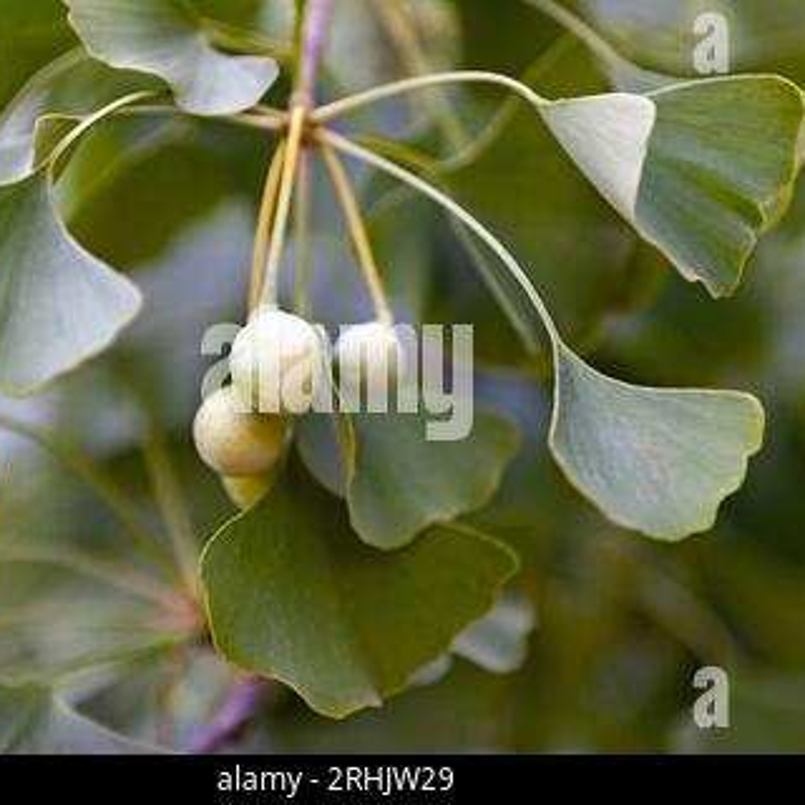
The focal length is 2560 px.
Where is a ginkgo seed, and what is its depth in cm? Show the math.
Pixel: (277, 360)
Opposite edges: (270, 308), (288, 413)
Apparent span = sqrt((288 - 270)^2 + (413 - 308)^2) = 107 px
Physical span ≈ 2.1 cm
Distance = focal length * physical span / apparent span = 2560 * 2.1 / 107 = 50.2 cm
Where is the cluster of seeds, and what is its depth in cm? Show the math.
Pixel: (283, 391)
Opposite edges: (205, 461), (383, 323)
Apparent span = sqrt((383 - 205)^2 + (461 - 323)^2) = 225 px
Physical span ≈ 4.6 cm
Distance = focal length * physical span / apparent span = 2560 * 4.6 / 225 = 52.3 cm
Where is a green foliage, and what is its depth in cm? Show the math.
Pixel: (340, 597)
Opposite edges: (207, 589), (491, 605)
Apparent span = sqrt((491 - 207)^2 + (605 - 589)^2) = 284 px
Physical span ≈ 6.1 cm
Distance = focal length * physical span / apparent span = 2560 * 6.1 / 284 = 55.0 cm
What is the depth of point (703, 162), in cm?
52.4
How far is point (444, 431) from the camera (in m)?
0.573
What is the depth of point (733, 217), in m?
0.522
